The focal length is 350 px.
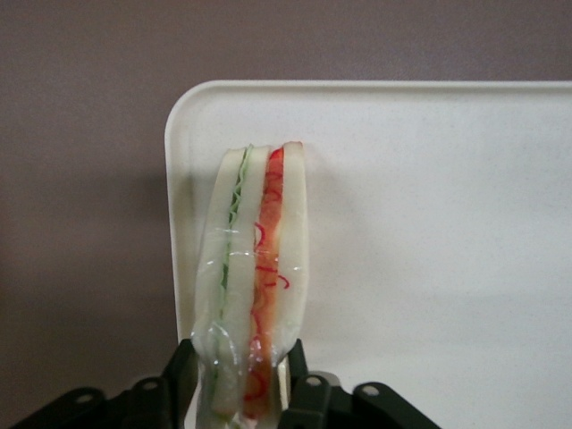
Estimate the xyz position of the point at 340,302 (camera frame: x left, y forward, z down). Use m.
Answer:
(-0.034, 0.227, 0.055)

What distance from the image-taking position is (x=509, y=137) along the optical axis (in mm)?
199

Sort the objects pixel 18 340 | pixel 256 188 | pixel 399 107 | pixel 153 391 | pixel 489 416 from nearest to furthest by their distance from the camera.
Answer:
1. pixel 153 391
2. pixel 256 188
3. pixel 399 107
4. pixel 489 416
5. pixel 18 340

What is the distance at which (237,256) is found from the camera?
15.3 centimetres

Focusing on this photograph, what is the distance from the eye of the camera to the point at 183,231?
0.738 feet

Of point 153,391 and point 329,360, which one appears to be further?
point 329,360

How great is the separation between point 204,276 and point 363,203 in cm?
10.9

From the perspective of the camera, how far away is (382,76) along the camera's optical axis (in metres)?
0.199

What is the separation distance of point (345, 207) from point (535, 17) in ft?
0.473

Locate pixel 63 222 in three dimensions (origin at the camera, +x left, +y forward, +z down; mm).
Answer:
(154, 234, 2)

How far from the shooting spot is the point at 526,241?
0.689 feet

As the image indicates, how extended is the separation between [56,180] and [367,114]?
0.205 m

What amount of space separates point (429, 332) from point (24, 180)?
0.287 metres

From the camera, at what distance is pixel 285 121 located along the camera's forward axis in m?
0.207

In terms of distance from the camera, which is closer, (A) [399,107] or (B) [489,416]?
(A) [399,107]

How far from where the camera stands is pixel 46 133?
0.223 m

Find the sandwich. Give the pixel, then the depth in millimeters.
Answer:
[254,278], 148 millimeters

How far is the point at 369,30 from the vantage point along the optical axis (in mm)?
195
